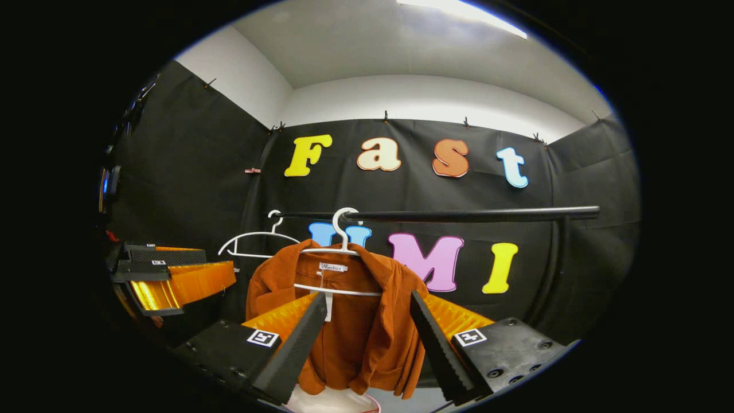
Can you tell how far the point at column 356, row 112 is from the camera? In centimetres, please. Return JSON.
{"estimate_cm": 137.3}
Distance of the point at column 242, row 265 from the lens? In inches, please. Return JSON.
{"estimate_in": 32.9}
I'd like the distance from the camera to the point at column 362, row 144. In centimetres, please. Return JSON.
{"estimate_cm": 94.1}
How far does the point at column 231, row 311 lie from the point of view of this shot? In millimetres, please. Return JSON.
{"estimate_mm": 687}
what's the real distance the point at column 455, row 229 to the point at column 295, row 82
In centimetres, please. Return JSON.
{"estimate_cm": 237.6}
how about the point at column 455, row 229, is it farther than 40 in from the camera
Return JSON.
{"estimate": false}
